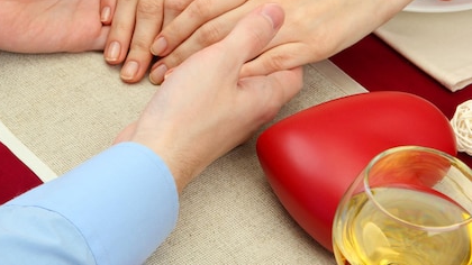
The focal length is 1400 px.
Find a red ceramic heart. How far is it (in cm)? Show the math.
Position in the image: (343, 148)
Endpoints: (271, 184), (433, 106)
Span in pixels = sqrt((433 - 271)**2 + (184 - 106)**2) = 180 px
Real span ~ 9.4 cm
Depth = focal length * real span / span in pixels = 1400 * 9.4 / 180 = 73.1 cm
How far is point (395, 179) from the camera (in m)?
0.626
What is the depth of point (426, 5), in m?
0.847
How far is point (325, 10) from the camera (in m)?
0.824
